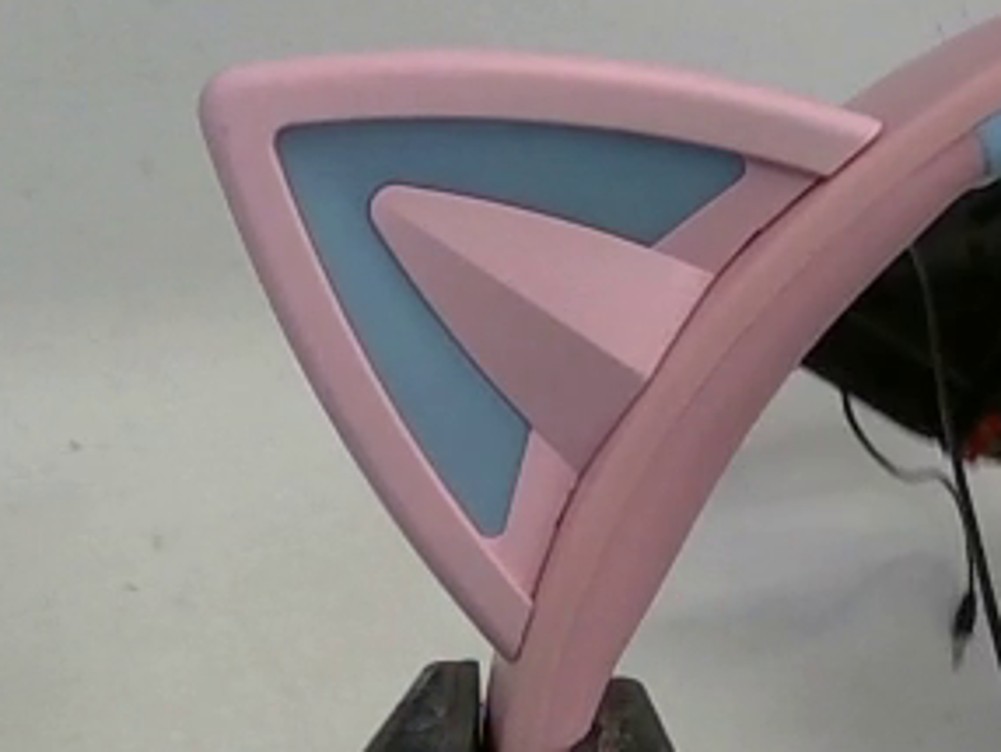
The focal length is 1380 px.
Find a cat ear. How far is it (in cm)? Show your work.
Pixel: (519, 292)
Opposite edges: (235, 70), (657, 363)
Size in pixels = sqrt((657 - 235)^2 + (363 - 70)^2) = 514 px
Real size: about 3.9 cm
Distance from the camera = focal length * real size / size in pixels = 1380 * 3.9 / 514 = 10.5 cm
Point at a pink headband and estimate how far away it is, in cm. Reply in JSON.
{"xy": [691, 396], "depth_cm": 11.0}
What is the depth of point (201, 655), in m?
0.480
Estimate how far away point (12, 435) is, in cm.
47.9
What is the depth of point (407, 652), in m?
0.508
